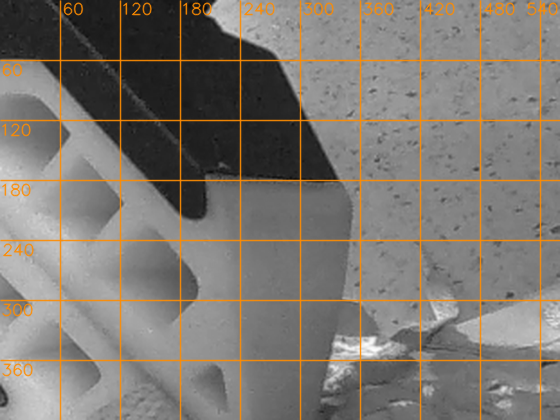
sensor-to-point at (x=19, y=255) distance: 3.4 inches.
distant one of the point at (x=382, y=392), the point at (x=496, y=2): The point at (x=496, y=2).
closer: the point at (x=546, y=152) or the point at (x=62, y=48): The point at (x=62, y=48).
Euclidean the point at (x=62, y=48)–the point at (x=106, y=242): 0.9 inches.
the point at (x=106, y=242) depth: 3.2 inches.
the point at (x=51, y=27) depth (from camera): 3.0 inches.
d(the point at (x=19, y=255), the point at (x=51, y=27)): 1.1 inches.
